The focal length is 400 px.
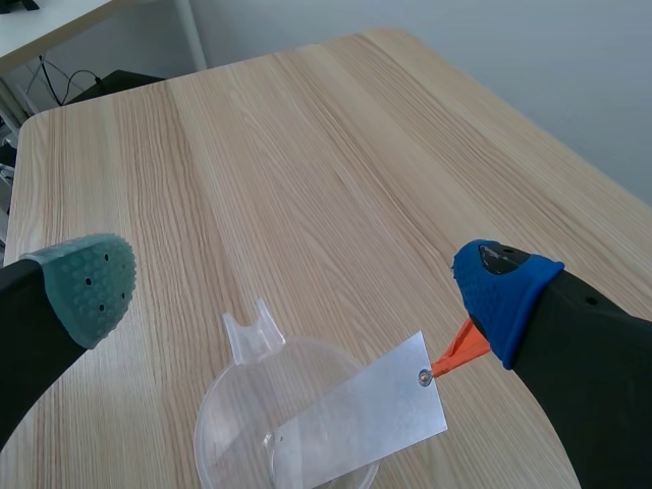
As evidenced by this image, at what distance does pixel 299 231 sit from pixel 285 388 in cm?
17.8

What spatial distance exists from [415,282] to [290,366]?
0.154 metres

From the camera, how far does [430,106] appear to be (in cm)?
51.7

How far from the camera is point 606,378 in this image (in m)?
0.069

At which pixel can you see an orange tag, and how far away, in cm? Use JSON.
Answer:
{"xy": [458, 351], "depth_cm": 15.8}

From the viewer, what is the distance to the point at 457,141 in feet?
1.533

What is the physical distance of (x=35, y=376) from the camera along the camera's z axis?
0.266 feet

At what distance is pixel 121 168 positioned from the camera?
466mm

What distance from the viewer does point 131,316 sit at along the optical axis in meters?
0.338

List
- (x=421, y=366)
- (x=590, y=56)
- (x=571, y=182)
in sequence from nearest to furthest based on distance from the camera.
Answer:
(x=421, y=366)
(x=571, y=182)
(x=590, y=56)

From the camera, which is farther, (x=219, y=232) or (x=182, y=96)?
(x=182, y=96)

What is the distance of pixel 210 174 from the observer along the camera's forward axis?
45.1 cm

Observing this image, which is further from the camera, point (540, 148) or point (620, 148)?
point (620, 148)

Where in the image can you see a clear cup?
(220,418)

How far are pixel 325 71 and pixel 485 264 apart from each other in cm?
55.6

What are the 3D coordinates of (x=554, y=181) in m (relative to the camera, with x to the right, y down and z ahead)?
(0.233, -0.064, 0.415)

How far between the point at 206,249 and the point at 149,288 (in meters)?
0.062

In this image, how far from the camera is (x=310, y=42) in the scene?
925mm

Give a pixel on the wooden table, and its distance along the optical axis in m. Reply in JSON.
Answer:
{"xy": [306, 154], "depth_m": 0.467}

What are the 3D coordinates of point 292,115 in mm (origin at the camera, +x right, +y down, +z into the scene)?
(-52, -165, 519)

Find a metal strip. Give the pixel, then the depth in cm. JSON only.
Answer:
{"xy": [367, 424], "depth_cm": 18.9}
